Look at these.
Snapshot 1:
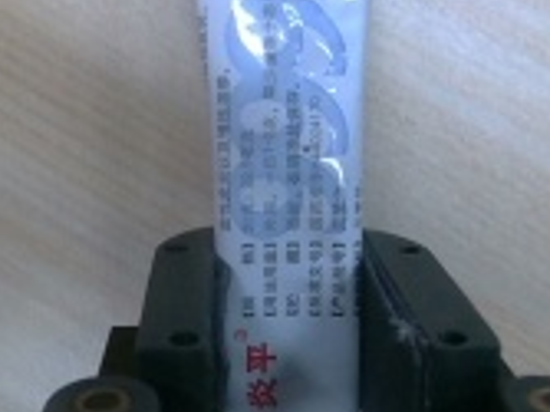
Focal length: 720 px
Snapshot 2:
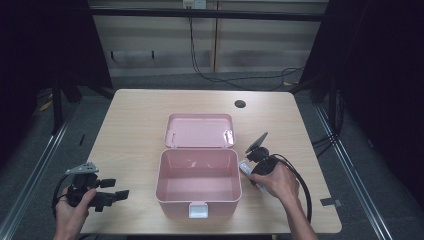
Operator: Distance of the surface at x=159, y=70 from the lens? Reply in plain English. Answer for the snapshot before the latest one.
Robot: Its depth is about 11.0 cm.
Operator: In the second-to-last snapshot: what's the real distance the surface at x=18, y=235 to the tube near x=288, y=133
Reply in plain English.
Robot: Approximately 5.2 cm.
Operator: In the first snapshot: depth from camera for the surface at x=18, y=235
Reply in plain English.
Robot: Maybe 11.4 cm.
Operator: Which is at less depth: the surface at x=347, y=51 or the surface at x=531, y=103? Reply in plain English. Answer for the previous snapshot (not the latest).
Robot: That would be the surface at x=347, y=51.
